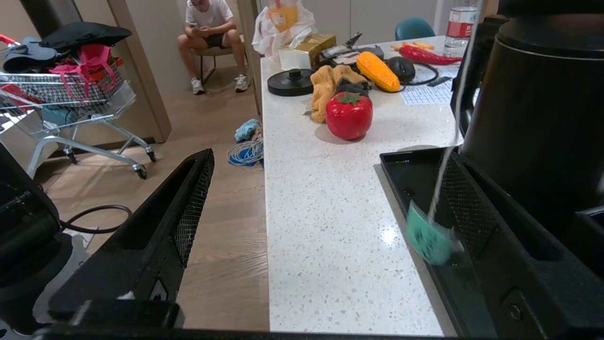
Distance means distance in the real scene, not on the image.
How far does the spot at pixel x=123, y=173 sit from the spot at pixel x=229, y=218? 1.055 m
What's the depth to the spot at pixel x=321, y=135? 0.542 m
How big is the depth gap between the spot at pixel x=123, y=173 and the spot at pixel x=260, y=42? 1.320 m
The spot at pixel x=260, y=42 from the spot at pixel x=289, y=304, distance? 0.751 m
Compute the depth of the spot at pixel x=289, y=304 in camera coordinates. 0.285 m
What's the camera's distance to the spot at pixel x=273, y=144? 0.533 m
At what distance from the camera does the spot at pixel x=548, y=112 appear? 0.232 m
